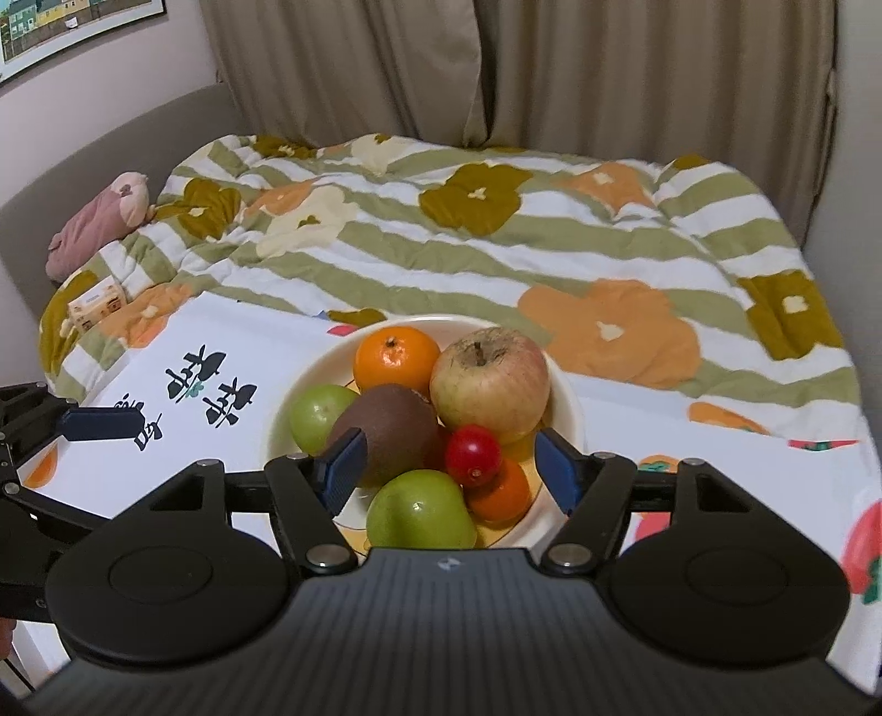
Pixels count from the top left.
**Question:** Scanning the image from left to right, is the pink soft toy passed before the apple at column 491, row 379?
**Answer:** yes

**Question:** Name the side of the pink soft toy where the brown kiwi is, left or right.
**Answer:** right

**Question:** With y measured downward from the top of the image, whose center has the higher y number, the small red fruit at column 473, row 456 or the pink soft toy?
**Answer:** the small red fruit

